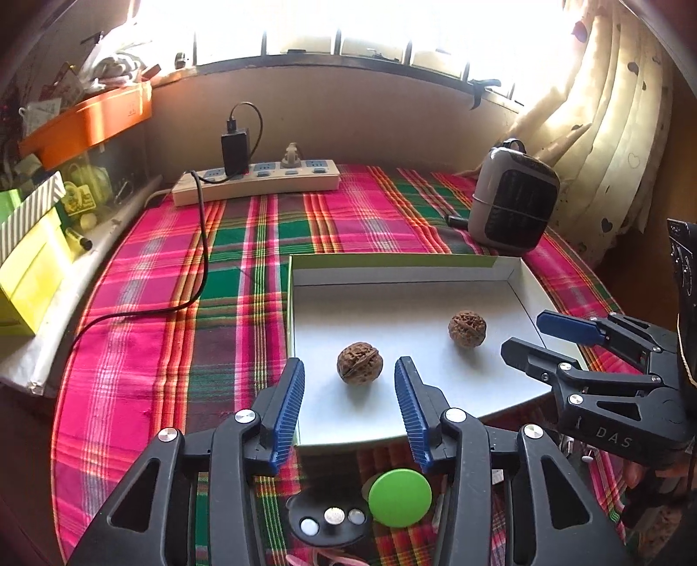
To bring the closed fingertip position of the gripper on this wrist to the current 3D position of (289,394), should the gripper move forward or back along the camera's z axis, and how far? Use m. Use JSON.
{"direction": "back", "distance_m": 0.039}

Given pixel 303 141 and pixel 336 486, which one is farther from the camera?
pixel 303 141

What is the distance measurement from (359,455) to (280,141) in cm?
52.0

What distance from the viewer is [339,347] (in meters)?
0.196

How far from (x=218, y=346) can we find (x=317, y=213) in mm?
207

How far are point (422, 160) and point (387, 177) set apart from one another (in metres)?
0.141

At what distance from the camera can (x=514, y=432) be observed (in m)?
0.068

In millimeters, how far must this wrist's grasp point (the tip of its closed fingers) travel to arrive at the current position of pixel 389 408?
61

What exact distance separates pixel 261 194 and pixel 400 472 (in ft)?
1.209

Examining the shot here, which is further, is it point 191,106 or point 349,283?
point 191,106

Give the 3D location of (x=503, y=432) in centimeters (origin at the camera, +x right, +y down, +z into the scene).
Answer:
(5.1, 4.5, 6.9)

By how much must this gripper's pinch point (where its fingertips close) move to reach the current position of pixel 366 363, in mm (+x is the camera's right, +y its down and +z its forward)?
(11, 8, 34)

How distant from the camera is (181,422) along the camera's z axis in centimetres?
14.1

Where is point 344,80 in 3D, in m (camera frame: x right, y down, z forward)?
(-0.008, -0.404, 0.383)

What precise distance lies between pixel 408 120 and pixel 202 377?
0.551m

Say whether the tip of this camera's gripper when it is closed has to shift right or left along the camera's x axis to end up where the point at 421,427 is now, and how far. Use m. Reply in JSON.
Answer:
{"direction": "right", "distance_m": 0.023}

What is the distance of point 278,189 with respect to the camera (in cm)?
35.4

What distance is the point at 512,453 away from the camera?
61mm

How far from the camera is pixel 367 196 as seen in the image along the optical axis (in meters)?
0.377

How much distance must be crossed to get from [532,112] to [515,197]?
35.6 cm

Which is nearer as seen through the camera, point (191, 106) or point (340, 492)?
point (340, 492)

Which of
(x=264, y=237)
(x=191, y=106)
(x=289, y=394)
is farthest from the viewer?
(x=191, y=106)

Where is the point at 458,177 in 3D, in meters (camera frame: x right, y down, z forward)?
(0.241, -0.259, 0.512)

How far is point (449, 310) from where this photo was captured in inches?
9.13

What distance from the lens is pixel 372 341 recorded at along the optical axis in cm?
20.3

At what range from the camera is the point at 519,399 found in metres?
0.174

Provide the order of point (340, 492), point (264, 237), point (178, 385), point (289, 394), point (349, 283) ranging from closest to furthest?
1. point (289, 394)
2. point (340, 492)
3. point (178, 385)
4. point (349, 283)
5. point (264, 237)
